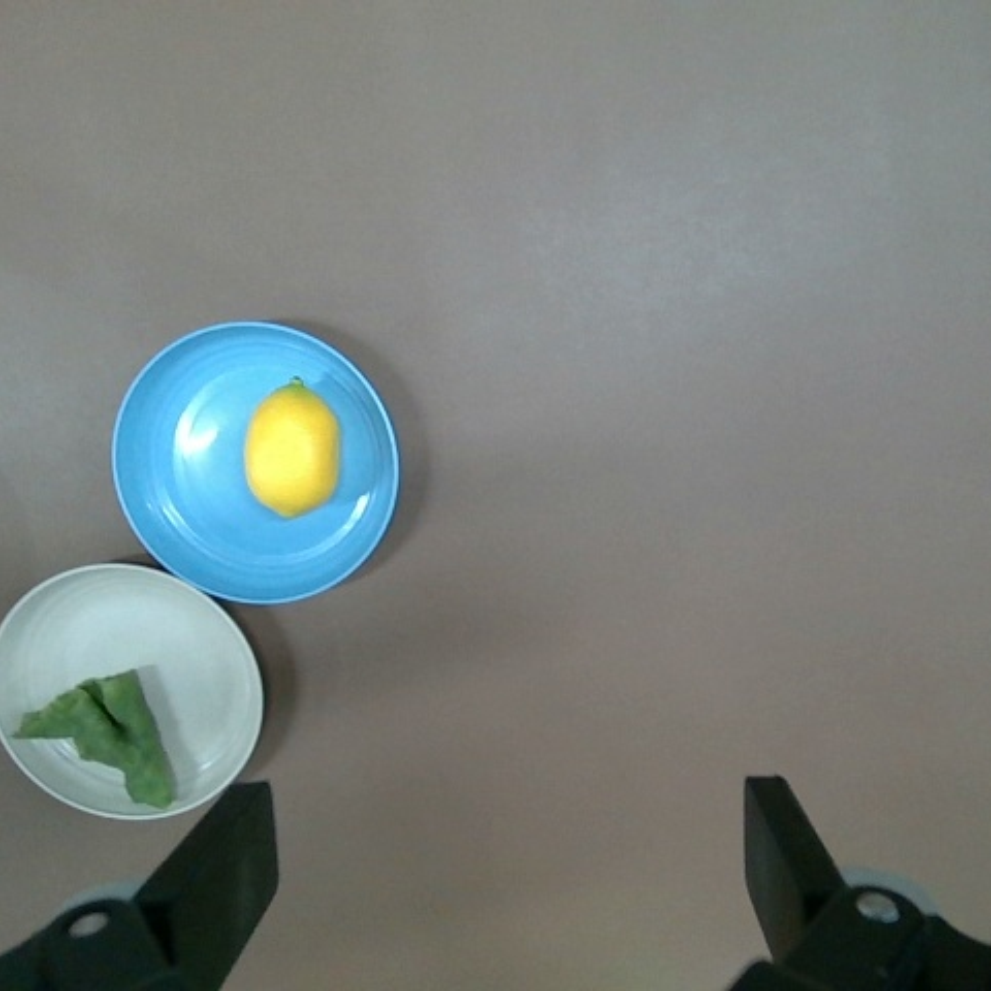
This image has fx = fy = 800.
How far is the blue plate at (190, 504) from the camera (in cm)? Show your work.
Real size ≈ 19.7 cm
Opposite edges: (112, 463), (397, 463)
Apparent size = 397 - 112 = 285 px
Depth = focal length · real size / apparent size = 800 · 19.7 / 285 = 55.3 cm
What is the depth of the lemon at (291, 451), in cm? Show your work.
Real size ≈ 7.6 cm
Opposite edges: (260, 405), (326, 503)
Apparent size = √((326 - 260)² + (503 - 405)²) = 118 px
Depth = focal length · real size / apparent size = 800 · 7.6 / 118 = 51.5 cm
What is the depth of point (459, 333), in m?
0.56
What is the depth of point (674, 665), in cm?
61.0
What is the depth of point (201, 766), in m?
0.60
